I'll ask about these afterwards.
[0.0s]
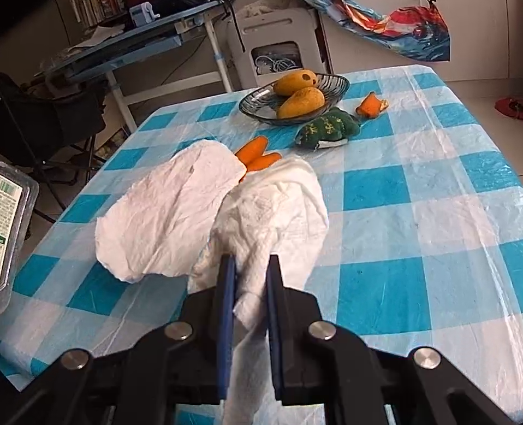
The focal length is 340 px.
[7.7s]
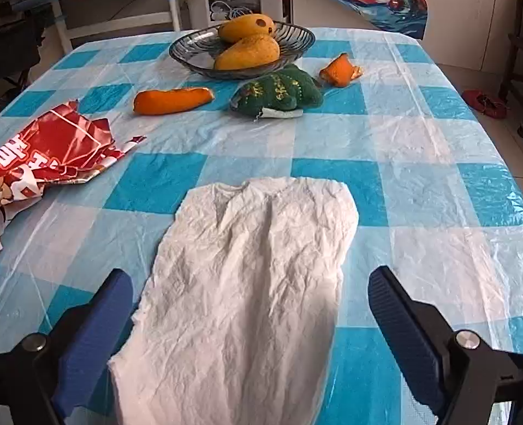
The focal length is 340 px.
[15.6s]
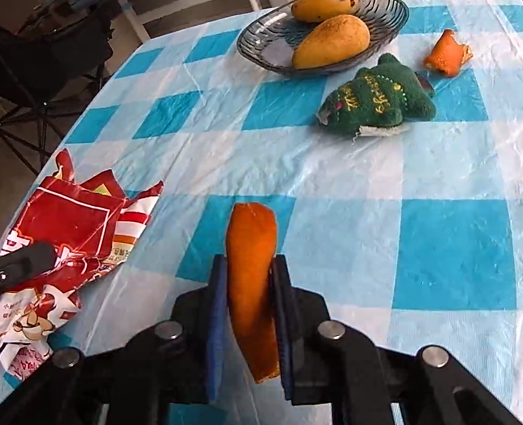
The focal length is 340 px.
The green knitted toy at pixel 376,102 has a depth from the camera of 17 cm.
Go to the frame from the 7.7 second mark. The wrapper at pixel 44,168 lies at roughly 18 cm from the camera.
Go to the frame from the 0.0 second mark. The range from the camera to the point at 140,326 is 21 cm.
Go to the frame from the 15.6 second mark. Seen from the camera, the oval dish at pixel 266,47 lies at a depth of 28 cm.
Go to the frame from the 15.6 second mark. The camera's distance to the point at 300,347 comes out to 8 cm.
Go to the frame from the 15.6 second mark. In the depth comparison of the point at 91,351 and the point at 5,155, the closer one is the point at 91,351.
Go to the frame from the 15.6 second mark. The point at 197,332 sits 8 cm from the camera.
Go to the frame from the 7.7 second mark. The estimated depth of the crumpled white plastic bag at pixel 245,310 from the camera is 14 cm.
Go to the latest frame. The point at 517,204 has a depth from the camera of 13 cm.
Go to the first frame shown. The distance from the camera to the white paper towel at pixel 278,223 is 13 cm.
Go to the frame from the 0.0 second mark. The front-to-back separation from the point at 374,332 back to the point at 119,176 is 24 cm.
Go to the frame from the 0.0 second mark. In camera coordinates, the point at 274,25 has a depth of 114 cm.
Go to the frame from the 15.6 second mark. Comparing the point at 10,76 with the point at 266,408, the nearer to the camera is the point at 266,408.
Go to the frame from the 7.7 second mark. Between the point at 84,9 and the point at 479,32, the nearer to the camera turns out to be the point at 479,32.
